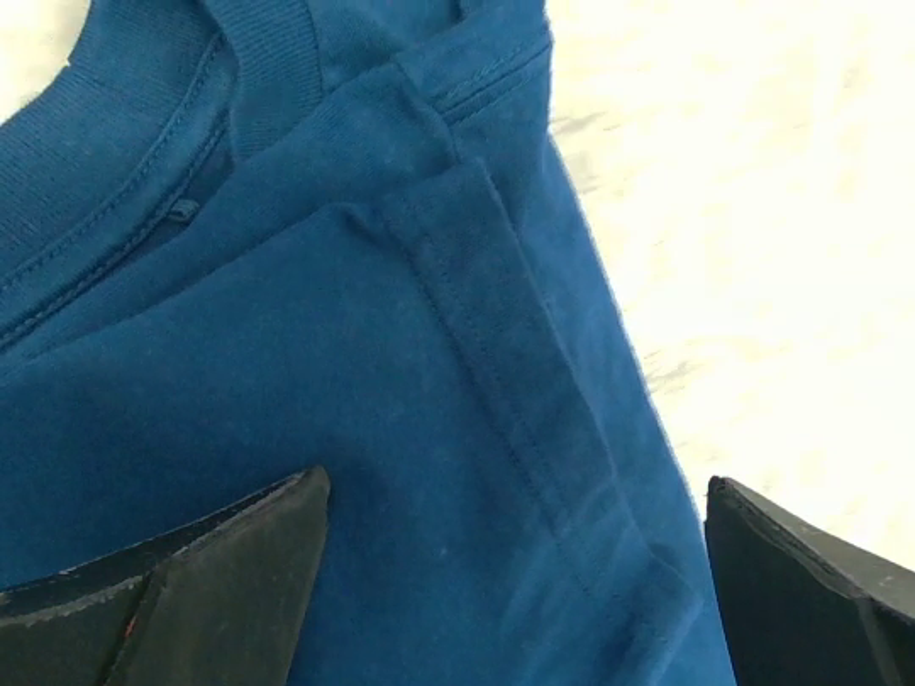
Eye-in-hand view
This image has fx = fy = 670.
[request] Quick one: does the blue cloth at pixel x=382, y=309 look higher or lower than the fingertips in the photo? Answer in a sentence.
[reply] The blue cloth at pixel x=382, y=309 is higher in the photo.
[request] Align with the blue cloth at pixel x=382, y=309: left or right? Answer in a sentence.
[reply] For alignment with the blue cloth at pixel x=382, y=309, the direction of travel is left.
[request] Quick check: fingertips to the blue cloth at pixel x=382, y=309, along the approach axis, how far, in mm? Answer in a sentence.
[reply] The forward distance from the fingertips along the gripper's axis to the blue cloth at pixel x=382, y=309 is 29 mm.
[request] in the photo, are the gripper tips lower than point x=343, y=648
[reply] No.
